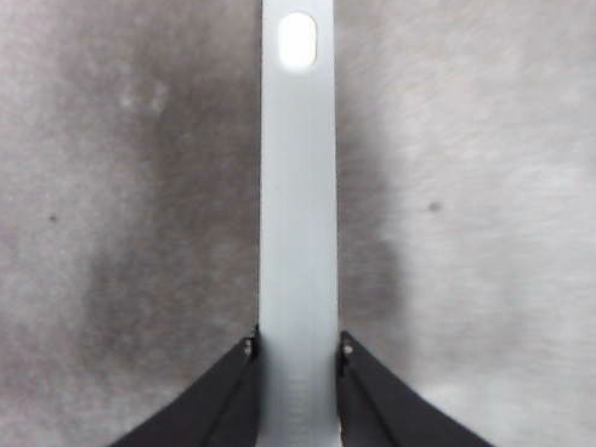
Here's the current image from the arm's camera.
Input: How distant is the spot at (359, 428) from the cup brush at pixel (299, 216)? Report lengths in metres. Number only.
Output: 0.046
Input: Is the cup brush at pixel (299, 216) more than 0.057 m from where the picture was taken?
Output: Yes
Input: Which is closer: the spot at (359, 428), the spot at (106, 294)?
Output: spot at (359, 428)
Input: Tell me how much more distant the spot at (23, 128) is than the spot at (382, 433). Report lengths in metres. Number only.
Output: 0.077
Input: closest to cam between the spot at (506, 354) and the spot at (424, 429)?
Output: spot at (424, 429)
Input: Quick sanity check: the spot at (474, 349) more than 0.1 m out from the camera?
Output: Yes
